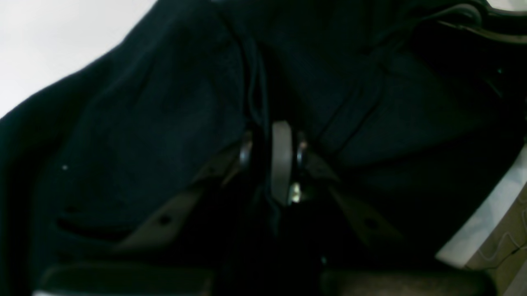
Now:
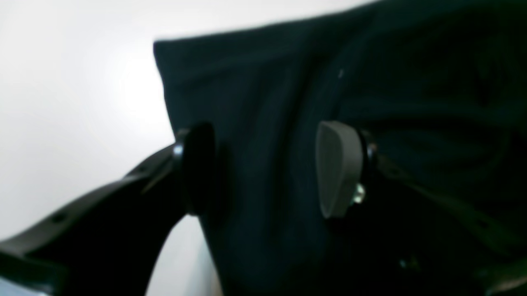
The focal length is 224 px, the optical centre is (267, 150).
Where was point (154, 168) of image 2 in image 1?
on the gripper
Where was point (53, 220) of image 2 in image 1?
on the gripper
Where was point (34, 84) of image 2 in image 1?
out of view
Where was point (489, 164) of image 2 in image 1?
[249, 246]
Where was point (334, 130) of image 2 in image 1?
moved
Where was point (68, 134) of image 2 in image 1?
out of view
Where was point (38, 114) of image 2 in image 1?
out of view
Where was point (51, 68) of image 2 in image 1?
out of view
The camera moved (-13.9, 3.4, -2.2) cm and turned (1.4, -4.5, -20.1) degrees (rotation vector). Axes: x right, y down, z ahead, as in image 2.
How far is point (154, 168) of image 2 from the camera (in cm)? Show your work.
Same point in image 1: it moves with the camera, so can't triangulate
Depth by eye ≈ 7.7 cm
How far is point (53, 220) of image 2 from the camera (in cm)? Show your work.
Same point in image 1: it moves with the camera, so can't triangulate
Depth by eye ≈ 5.3 cm
